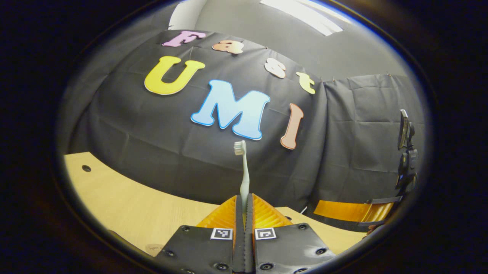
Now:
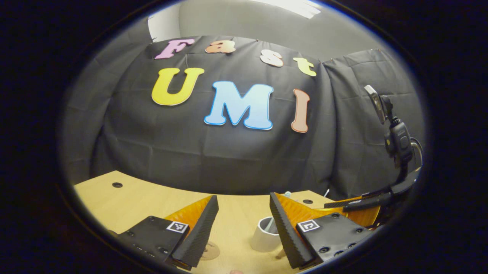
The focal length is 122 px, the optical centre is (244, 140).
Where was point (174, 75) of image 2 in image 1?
[173, 64]
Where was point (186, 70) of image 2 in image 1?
[187, 62]
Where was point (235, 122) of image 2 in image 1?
[223, 126]
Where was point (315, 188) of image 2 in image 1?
[293, 205]
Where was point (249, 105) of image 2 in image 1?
[242, 111]
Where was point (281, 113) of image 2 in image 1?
[272, 125]
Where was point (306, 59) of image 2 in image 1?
[309, 75]
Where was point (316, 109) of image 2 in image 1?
[307, 127]
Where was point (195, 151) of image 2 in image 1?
[173, 149]
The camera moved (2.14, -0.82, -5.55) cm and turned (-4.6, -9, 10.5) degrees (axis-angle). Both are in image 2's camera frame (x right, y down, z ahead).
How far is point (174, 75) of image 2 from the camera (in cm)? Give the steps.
Match in image 1: (173, 64)
Lens distortion: too large to triangulate
Depth by eye ≈ 64.7 cm
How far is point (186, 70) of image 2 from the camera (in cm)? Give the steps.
Match in image 1: (187, 62)
Lens distortion: too large to triangulate
Depth by eye ≈ 66.3 cm
